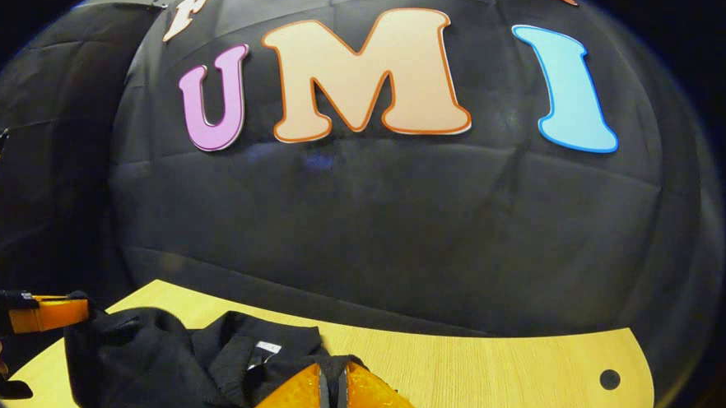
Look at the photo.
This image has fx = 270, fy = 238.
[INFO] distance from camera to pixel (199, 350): 0.265 m.
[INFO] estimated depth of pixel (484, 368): 0.263 m.
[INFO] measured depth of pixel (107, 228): 0.683 m.
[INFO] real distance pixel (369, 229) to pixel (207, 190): 0.406 m.
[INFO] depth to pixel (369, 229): 0.481 m.
